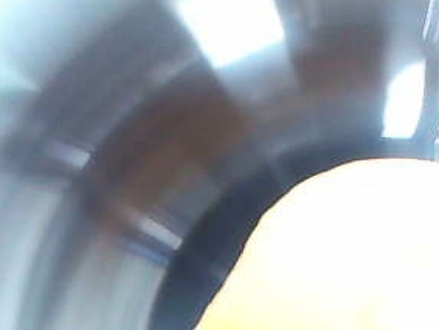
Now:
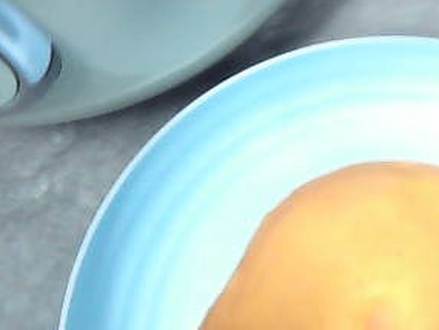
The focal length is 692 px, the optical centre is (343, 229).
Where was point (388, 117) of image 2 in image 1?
out of view
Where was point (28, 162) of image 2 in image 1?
out of view
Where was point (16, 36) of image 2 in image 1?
out of view
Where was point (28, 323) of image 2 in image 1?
out of view
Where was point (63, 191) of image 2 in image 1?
out of view
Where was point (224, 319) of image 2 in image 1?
moved
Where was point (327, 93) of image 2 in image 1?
out of view
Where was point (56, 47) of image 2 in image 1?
out of view
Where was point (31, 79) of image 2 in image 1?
out of view
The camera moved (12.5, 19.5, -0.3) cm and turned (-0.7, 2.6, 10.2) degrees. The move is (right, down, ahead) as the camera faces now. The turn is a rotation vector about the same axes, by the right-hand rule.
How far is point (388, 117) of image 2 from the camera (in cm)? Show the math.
Same point in image 1: out of view, so can't triangulate
Estimated depth ~ 24.3 cm
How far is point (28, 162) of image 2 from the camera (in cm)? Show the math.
Same point in image 1: out of view, so can't triangulate
Estimated depth ~ 26.1 cm
